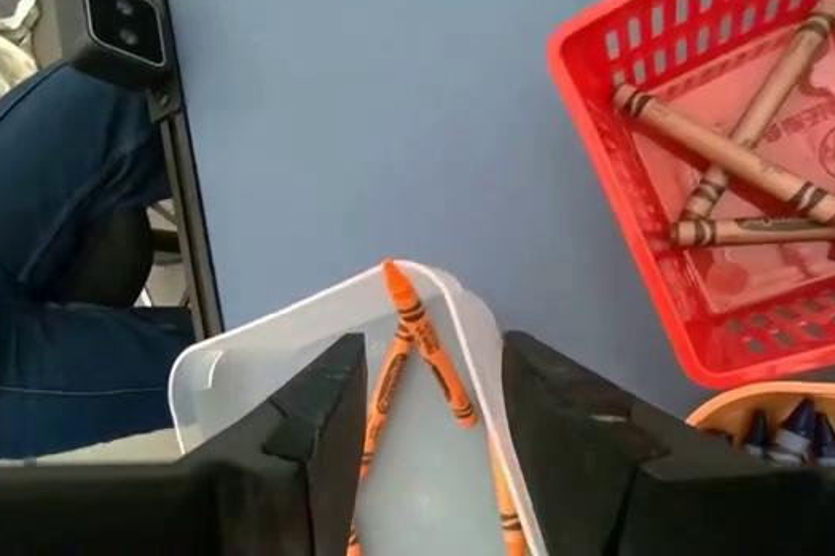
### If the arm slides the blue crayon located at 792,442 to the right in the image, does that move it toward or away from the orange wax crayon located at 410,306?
away from

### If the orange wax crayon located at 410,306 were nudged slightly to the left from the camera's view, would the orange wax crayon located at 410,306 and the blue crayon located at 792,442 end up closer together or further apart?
further apart

